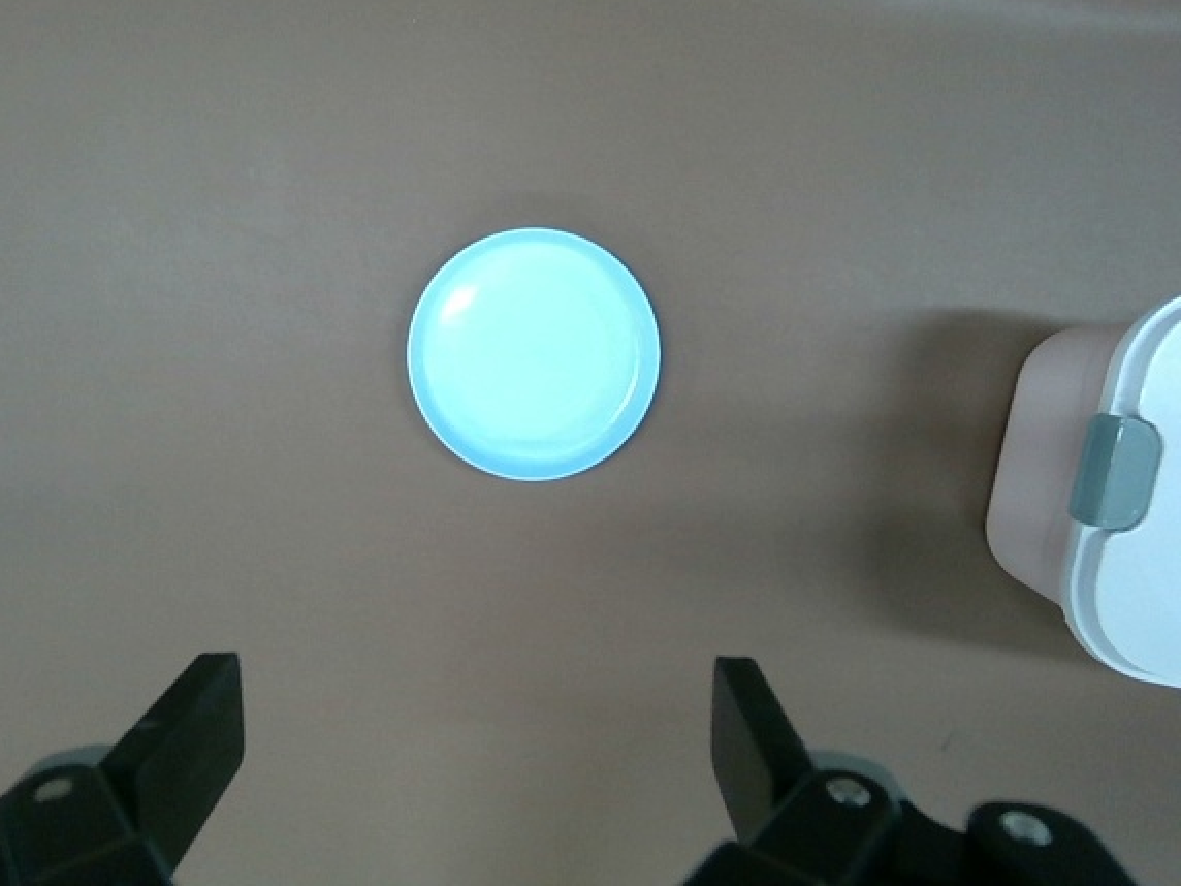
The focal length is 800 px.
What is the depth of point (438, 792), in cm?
63.7
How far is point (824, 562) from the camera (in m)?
0.620
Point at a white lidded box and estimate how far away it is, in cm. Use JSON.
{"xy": [1124, 507], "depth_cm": 45.4}
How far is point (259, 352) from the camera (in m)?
0.609
